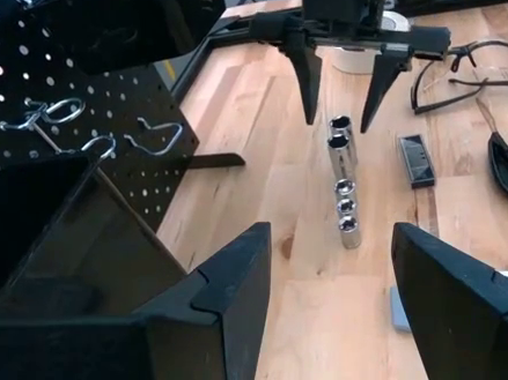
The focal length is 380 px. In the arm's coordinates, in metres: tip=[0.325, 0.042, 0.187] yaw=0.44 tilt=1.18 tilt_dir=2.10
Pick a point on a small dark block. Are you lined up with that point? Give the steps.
Small dark block: pixel (414, 157)
Going straight down, the gripper lands: below the image
Offset right in the image: about 0.060 m
Offset up in the image: about 0.223 m
Image right, in the arm's axes = (cos(yaw), sin(yaw)) = (cos(0.44), sin(0.44)) = (0.905, 0.426)
Image up, in the arm's axes = (-sin(yaw), cos(yaw)) = (-0.426, 0.905)
Move = offset right * image right + offset up * image up = 0.060 * (0.905, 0.426) + 0.223 * (-0.426, 0.905) = (-0.041, 0.227) m
Goal = tip + move = (0.325, 0.042) + (-0.041, 0.227) = (0.284, 0.269) m
Distance to move = sqrt((-0.041)^2 + 0.227^2) = 0.231 m
Lined up (within 0.02 m)? 0.231 >= 0.02, so no
